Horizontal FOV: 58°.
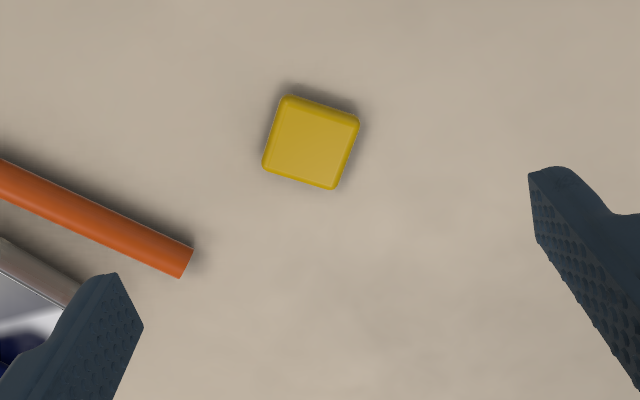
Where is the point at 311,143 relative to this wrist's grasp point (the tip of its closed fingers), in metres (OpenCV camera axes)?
(-0.004, -0.039, 0.090)

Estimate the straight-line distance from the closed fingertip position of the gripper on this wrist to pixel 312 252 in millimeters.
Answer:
126

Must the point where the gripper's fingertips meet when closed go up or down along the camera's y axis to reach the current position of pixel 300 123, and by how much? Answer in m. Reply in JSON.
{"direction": "up", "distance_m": 0.047}

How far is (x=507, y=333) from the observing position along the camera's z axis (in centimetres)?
30.1

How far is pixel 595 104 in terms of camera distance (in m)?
0.247

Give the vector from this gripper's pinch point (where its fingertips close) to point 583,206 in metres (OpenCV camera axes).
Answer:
(0.055, -0.013, -0.032)

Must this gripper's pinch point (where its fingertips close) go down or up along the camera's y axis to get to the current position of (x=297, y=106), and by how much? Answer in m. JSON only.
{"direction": "up", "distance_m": 0.054}

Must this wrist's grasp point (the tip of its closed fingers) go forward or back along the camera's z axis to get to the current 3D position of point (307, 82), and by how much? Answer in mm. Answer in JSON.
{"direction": "forward", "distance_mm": 89}

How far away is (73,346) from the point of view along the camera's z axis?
12.9 cm

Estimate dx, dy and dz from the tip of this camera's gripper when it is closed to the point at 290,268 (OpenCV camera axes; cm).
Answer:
(-1.5, 1.9, 12.9)

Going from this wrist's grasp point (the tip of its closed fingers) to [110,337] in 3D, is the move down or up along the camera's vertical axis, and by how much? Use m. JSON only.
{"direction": "down", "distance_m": 0.020}

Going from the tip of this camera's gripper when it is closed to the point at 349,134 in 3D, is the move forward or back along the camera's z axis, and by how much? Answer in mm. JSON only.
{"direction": "forward", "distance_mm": 89}

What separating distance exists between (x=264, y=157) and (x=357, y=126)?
42 millimetres

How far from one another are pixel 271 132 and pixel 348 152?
34mm

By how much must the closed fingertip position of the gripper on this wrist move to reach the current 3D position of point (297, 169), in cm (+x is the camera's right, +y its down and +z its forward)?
(-1.1, -2.8, 9.6)

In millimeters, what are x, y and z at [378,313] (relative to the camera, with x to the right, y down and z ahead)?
(30, 59, 295)

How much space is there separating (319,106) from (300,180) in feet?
0.112

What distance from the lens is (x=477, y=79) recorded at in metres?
0.242

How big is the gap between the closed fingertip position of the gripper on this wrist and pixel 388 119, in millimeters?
112

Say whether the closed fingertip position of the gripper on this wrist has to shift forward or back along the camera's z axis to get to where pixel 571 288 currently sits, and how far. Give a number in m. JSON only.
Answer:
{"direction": "back", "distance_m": 0.025}
